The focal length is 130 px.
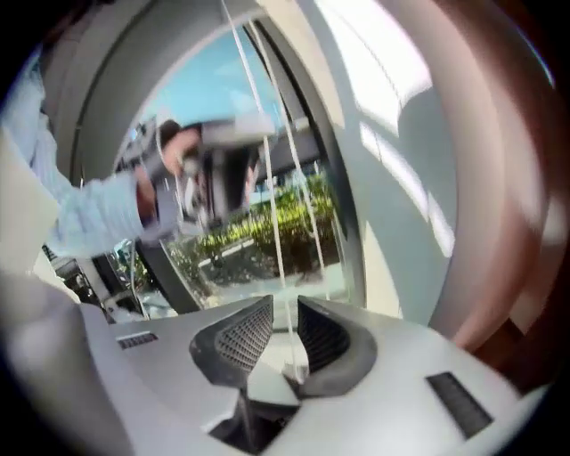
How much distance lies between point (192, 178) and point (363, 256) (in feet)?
1.261

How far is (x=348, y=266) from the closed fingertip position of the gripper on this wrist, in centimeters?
37.9

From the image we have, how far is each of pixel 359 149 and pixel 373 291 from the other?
0.318 meters

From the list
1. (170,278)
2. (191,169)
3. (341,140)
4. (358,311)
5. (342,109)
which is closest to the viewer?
(358,311)

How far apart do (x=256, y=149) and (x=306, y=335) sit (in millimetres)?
189

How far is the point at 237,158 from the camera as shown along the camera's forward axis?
14.0cm

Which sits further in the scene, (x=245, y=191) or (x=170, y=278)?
(x=170, y=278)

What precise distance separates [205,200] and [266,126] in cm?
11.0

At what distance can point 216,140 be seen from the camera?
0.110m

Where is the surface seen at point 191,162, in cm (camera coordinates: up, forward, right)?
(7.3, 12.1, -10.2)

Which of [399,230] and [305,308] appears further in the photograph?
[399,230]

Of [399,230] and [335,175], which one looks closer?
[399,230]

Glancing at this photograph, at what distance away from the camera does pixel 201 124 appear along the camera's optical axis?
0.104 meters

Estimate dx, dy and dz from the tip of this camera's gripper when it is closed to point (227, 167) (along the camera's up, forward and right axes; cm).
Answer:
(12.4, 3.5, -5.9)

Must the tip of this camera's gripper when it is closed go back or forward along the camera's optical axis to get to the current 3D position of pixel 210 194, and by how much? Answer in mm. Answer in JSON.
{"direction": "forward", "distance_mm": 38}

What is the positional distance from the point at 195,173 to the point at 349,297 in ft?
2.228

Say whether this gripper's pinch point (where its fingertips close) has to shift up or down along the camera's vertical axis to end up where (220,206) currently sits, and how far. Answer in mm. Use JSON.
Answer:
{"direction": "up", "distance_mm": 81}

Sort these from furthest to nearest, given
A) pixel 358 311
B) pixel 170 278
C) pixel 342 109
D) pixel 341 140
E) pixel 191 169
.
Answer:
pixel 170 278, pixel 341 140, pixel 342 109, pixel 191 169, pixel 358 311

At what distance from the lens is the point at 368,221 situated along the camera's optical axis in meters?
0.238

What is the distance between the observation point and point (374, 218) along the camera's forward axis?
0.207 metres

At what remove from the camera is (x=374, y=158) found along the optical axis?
0.146 meters

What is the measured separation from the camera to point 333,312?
72mm

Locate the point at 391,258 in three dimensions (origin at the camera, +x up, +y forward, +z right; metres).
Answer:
(-0.045, 0.172, 0.163)

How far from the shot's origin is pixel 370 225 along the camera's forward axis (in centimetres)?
23.5

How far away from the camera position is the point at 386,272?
19.7 centimetres

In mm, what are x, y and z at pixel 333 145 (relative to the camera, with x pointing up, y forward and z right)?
(182, 255, 106)

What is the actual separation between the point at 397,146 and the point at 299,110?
27.0cm
